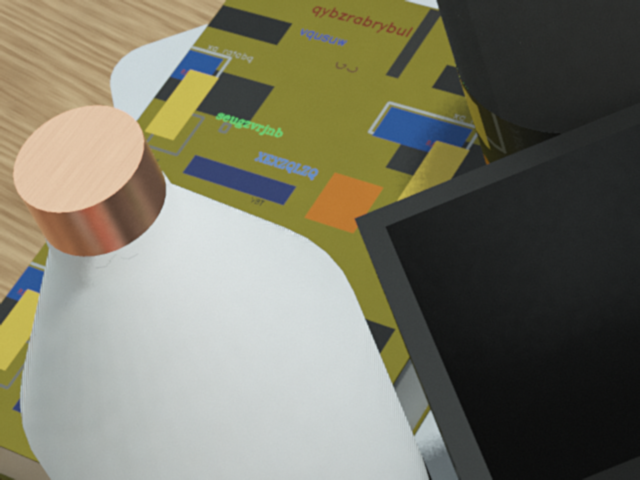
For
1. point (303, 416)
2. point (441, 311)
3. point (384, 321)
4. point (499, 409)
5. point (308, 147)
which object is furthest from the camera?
point (308, 147)

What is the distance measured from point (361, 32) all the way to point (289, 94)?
0.041 m

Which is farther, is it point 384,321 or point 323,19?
point 323,19

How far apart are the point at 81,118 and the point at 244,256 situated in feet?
0.167

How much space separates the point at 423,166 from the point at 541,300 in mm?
155

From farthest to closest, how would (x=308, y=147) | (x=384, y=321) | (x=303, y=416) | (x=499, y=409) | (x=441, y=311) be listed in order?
1. (x=308, y=147)
2. (x=384, y=321)
3. (x=499, y=409)
4. (x=441, y=311)
5. (x=303, y=416)

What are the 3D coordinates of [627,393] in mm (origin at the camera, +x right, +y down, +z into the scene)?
(104, 52, 695)

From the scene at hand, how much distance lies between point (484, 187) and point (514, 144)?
1.79 inches

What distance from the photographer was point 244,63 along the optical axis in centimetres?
84.9

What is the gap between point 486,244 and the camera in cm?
61.8

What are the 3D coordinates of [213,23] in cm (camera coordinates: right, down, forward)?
(-4.5, -9.1, 86.9)

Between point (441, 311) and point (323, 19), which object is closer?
point (441, 311)

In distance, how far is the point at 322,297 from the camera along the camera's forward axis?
1.617 feet

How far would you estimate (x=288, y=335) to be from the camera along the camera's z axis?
1.571ft

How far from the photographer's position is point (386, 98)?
81.7 centimetres

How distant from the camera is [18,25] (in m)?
0.955

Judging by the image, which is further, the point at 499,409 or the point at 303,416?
the point at 499,409

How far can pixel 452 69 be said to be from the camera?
2.681 ft

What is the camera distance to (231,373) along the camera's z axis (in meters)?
0.470

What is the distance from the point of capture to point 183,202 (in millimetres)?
468

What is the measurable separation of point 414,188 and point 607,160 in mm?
185

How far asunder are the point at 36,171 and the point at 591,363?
0.915ft

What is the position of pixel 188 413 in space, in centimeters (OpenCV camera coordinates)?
(-3.0, 4.0, 47.0)
